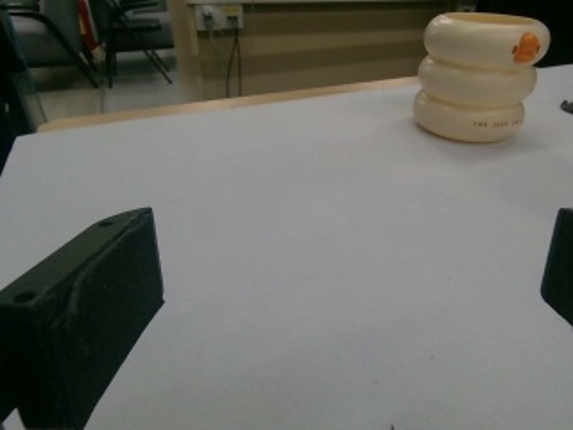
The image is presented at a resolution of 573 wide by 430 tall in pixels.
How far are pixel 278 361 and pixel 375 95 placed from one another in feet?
1.28

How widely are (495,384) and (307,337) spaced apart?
3.04 inches

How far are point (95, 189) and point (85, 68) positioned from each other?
3.26 m

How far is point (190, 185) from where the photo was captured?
0.28 m

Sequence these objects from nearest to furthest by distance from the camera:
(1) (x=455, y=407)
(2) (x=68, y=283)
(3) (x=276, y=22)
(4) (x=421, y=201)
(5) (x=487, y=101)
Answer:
1. (2) (x=68, y=283)
2. (1) (x=455, y=407)
3. (4) (x=421, y=201)
4. (5) (x=487, y=101)
5. (3) (x=276, y=22)

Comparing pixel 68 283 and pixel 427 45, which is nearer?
pixel 68 283

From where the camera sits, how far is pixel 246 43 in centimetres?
152.4

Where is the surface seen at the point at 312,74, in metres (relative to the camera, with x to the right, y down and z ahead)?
(0.114, -0.609, 1.680)

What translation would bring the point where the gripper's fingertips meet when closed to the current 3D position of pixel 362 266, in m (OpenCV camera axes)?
(0.025, 0.026, 0.097)

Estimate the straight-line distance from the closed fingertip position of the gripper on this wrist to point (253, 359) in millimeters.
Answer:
82

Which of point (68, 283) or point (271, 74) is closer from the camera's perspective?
point (68, 283)

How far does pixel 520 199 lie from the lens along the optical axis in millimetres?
264

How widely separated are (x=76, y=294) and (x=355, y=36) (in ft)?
5.92

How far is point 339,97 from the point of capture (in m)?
0.47

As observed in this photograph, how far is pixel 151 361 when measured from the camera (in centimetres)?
16.0

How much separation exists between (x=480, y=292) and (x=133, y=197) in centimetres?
22.3

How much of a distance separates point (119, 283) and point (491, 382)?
14.4 centimetres

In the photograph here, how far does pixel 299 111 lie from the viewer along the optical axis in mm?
421

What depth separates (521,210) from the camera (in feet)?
0.83

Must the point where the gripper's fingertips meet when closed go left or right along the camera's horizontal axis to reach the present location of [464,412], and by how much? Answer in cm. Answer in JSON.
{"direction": "right", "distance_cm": 4.9}

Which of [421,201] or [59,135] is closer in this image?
[421,201]

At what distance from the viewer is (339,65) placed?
1698 mm

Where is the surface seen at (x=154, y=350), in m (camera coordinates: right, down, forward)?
(-0.055, 0.056, 0.165)

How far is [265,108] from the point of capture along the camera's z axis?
1.418 feet

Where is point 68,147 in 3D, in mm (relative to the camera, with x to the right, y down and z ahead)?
(-186, -58, 344)

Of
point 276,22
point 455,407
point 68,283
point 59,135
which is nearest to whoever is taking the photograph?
point 68,283

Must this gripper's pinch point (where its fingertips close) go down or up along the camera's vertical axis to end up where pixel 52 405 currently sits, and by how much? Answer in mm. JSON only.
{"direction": "down", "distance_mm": 27}
